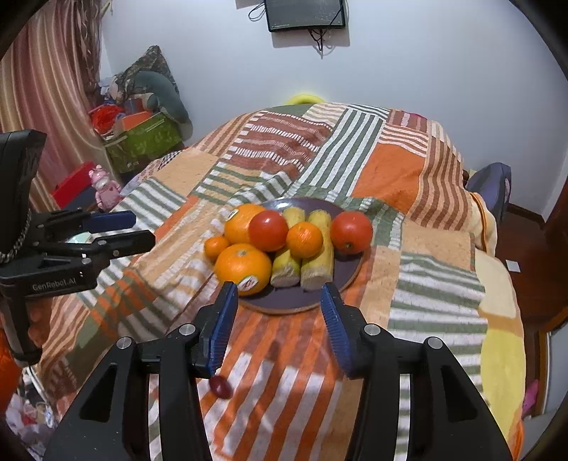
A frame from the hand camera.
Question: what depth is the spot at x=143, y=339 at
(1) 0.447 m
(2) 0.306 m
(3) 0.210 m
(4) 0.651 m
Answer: (3)

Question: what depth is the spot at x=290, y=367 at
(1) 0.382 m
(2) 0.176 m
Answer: (2)

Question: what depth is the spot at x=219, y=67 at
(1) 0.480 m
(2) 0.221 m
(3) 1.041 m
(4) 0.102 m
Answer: (3)

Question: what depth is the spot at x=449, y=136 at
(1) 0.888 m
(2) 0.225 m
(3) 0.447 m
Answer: (1)

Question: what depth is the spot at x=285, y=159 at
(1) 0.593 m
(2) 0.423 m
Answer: (2)

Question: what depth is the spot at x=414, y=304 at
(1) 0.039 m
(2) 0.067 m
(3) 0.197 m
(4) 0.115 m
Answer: (3)

